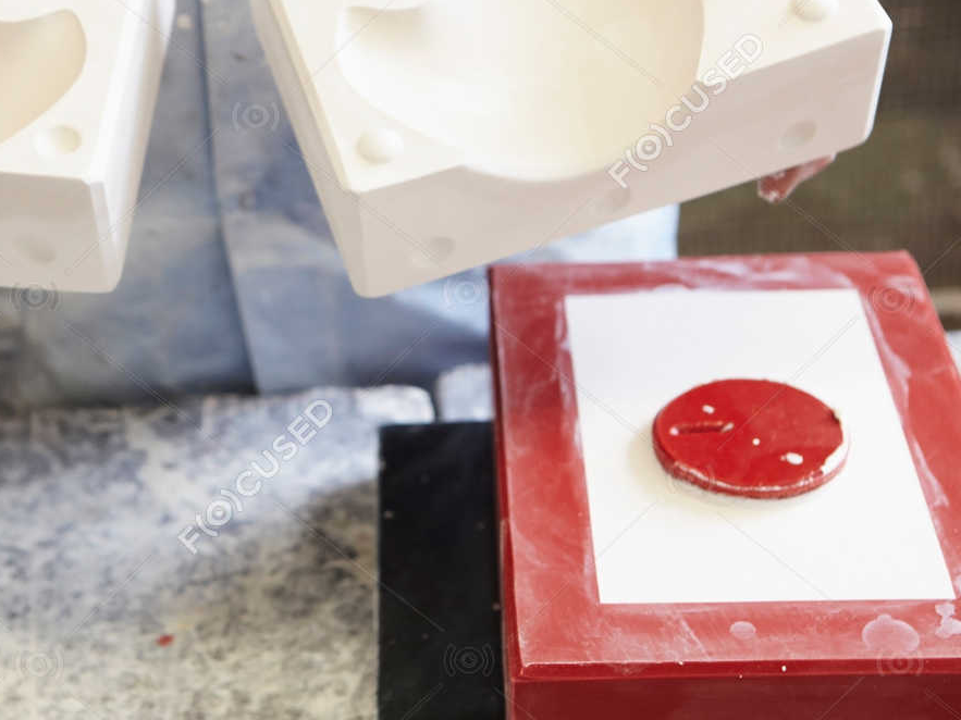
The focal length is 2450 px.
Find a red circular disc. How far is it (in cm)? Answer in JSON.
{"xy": [749, 438], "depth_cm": 80.1}
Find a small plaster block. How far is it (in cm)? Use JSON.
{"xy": [553, 26], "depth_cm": 86.7}
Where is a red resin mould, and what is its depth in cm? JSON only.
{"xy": [761, 658], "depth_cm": 73.9}
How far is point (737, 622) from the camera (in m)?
0.750
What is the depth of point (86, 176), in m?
0.777
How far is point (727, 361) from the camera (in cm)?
85.3
